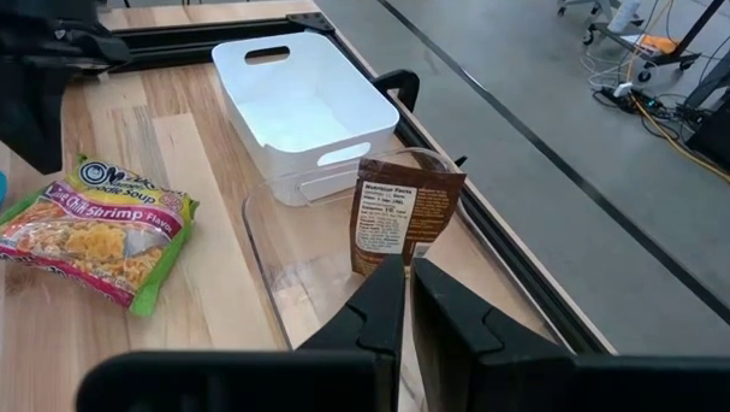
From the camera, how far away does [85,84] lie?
48.4 centimetres

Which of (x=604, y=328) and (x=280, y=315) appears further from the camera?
(x=604, y=328)

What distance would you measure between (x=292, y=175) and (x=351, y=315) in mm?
310

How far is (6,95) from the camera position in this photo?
26.2 cm

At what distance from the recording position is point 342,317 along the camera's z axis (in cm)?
6.9

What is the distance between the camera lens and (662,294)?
1.514 meters

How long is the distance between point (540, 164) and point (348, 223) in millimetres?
1809

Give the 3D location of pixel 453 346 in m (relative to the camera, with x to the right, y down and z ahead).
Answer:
(0.015, 0.024, 0.067)

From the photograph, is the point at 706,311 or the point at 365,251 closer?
the point at 365,251

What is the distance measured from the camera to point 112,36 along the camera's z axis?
32.4cm

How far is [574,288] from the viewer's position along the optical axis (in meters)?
1.477

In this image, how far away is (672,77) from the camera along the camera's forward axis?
2.816 metres

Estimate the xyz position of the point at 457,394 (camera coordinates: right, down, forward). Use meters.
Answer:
(0.016, 0.032, 0.066)

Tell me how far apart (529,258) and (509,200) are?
4.766 feet

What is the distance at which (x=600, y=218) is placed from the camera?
1.753 meters

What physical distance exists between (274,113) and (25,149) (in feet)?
0.843

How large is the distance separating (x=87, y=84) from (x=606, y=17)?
12.951 ft

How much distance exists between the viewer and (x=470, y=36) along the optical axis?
9.317 ft

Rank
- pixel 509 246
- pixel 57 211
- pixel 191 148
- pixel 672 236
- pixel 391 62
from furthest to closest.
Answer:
1. pixel 391 62
2. pixel 672 236
3. pixel 191 148
4. pixel 509 246
5. pixel 57 211

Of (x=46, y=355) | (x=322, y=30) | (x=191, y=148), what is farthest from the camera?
(x=322, y=30)

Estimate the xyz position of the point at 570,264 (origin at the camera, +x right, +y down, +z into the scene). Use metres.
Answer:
(0.827, 0.235, 1.552)

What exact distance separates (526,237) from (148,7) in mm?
1487

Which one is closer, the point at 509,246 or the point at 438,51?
the point at 509,246
